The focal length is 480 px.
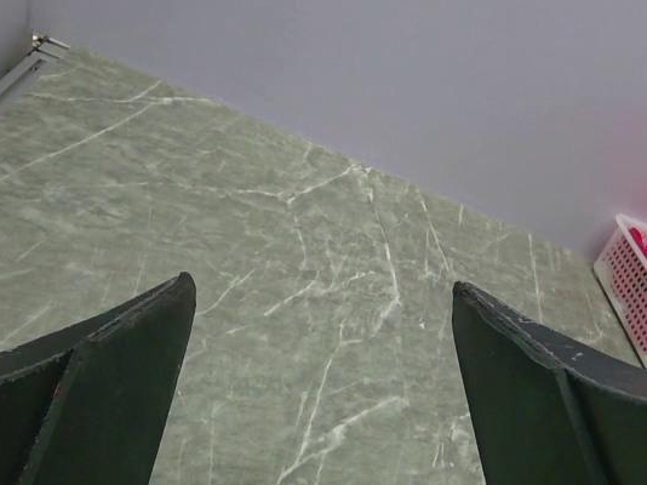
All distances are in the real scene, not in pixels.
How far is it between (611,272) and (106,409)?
2.940 feet

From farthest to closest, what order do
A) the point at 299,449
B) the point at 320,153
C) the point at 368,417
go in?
1. the point at 320,153
2. the point at 368,417
3. the point at 299,449

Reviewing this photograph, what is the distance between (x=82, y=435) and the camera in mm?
89

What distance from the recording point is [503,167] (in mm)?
754

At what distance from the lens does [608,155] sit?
73.4cm

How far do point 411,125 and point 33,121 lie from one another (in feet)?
1.593

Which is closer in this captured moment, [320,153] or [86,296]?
[86,296]

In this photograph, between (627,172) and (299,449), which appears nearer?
(299,449)

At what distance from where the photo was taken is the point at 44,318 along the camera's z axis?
14.91 inches

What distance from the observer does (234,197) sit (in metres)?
0.566

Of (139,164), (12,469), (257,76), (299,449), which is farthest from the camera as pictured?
(257,76)

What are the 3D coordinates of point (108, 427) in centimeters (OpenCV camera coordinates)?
(-4.4, 3.8, 9.8)

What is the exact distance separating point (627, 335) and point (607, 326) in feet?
0.128

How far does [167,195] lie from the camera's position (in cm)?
52.1

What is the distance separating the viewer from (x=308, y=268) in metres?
0.541

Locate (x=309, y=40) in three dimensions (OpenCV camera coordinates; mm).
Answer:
(-18, -268, 624)

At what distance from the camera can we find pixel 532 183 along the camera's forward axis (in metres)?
0.774

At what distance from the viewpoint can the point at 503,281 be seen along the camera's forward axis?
0.698 m

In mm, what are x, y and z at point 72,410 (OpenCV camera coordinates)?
(-45, 30, 86)

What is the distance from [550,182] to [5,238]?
0.749m

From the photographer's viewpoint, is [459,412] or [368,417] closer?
[368,417]

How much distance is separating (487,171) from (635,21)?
27.8 centimetres

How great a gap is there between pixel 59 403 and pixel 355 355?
0.422 m
